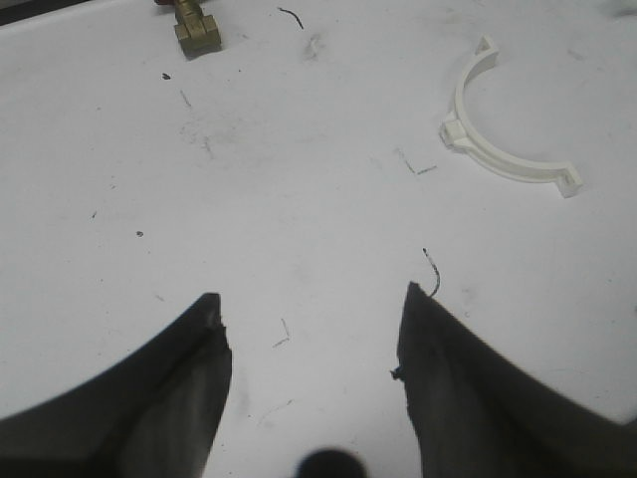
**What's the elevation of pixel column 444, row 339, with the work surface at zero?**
Measured up from the work surface, pixel column 444, row 339 is at 9 inches.

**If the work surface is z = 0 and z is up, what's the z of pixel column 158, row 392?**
Measured up from the work surface, pixel column 158, row 392 is at 9 inches.

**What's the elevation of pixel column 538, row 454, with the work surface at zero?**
Pixel column 538, row 454 is 10 inches above the work surface.

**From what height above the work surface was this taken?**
The camera is 13 inches above the work surface.

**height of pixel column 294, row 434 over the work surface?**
Pixel column 294, row 434 is 0 inches above the work surface.

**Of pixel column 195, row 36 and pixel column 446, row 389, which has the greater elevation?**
The one that's higher is pixel column 446, row 389.

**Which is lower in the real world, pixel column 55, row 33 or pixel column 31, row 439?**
The one that's lower is pixel column 55, row 33.

